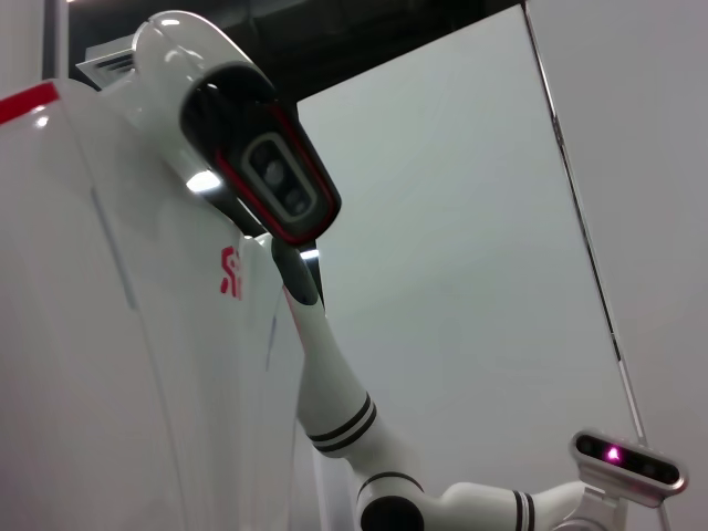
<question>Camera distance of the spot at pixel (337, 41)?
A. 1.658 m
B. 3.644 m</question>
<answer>B</answer>
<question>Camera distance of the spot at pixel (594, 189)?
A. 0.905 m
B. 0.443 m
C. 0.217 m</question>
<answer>A</answer>
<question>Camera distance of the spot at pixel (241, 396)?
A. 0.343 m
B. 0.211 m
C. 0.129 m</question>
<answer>A</answer>
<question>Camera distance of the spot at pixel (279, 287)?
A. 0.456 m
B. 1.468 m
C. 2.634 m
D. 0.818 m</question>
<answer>A</answer>
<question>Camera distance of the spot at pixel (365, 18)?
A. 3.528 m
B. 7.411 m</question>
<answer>A</answer>
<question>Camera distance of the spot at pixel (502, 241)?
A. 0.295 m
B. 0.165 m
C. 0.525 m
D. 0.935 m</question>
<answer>D</answer>
